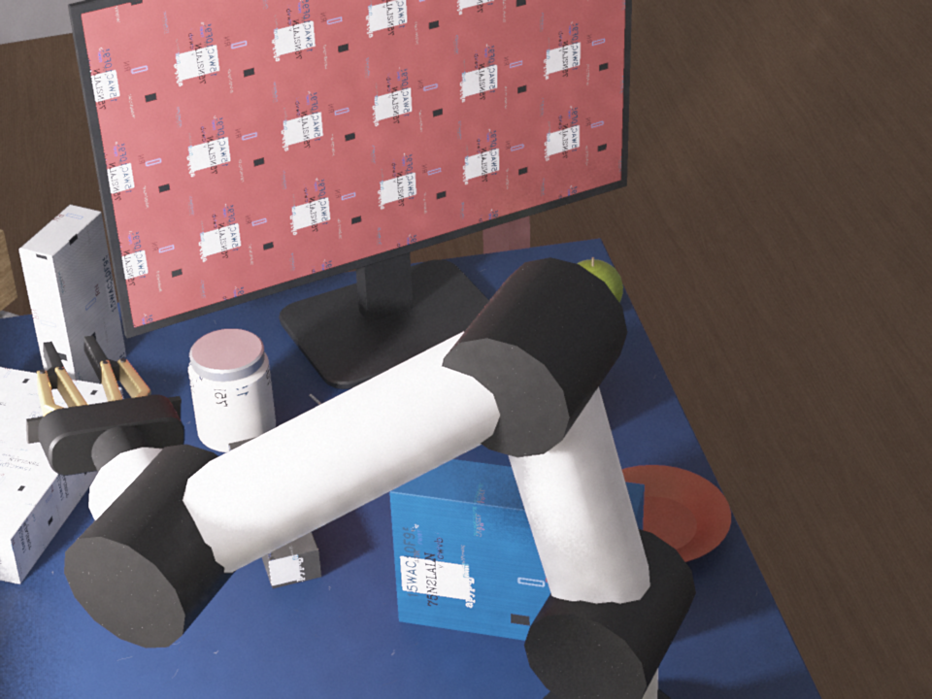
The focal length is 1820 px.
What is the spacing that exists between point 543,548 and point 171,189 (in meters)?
0.634

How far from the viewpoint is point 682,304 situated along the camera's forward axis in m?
3.321

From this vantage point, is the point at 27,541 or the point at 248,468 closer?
the point at 248,468

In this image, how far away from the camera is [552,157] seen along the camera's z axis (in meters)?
1.997

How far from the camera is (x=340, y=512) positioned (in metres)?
1.285

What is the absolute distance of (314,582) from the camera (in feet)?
5.555

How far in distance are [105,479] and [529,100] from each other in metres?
0.788

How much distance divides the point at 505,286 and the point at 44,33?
321.7cm

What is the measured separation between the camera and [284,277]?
6.270 ft

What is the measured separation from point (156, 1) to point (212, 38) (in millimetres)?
70

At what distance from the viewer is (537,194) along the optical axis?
201.4 centimetres

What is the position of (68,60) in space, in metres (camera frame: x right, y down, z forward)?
(-0.913, -0.663, 4.177)

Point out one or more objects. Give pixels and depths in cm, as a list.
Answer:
- jar (231, 387): 179.4 cm

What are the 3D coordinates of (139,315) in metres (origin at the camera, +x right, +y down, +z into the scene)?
(-0.332, -0.035, 1.850)

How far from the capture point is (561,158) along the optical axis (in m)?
2.003

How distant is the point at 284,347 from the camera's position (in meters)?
1.994

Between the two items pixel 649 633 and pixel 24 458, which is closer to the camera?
pixel 649 633

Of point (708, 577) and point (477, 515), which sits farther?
point (708, 577)
